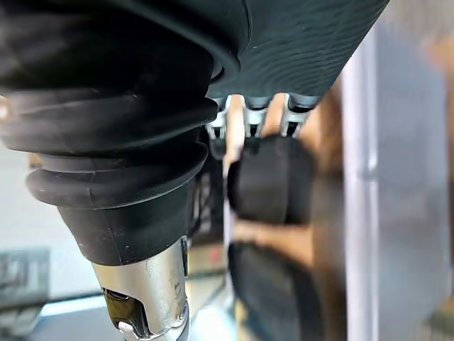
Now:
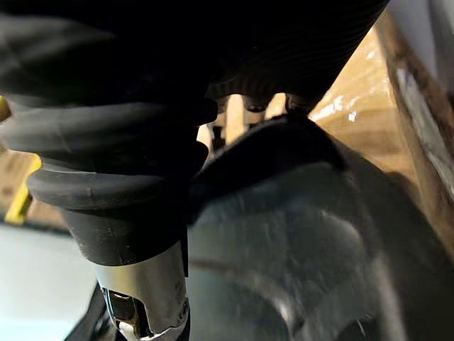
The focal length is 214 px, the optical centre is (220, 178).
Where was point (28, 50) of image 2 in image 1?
on the gripper
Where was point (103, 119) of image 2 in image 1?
on the gripper
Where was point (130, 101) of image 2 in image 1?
on the gripper
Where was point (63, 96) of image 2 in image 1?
on the gripper
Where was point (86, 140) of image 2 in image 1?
on the gripper
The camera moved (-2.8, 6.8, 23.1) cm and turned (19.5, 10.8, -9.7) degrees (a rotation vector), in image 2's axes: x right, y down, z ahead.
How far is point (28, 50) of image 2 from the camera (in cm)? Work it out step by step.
Match in image 1: it moves with the camera, so can't triangulate
Depth by eye ≈ 3.8 cm
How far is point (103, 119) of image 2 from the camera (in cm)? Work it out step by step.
Match in image 1: it moves with the camera, so can't triangulate
Depth by eye ≈ 5.0 cm
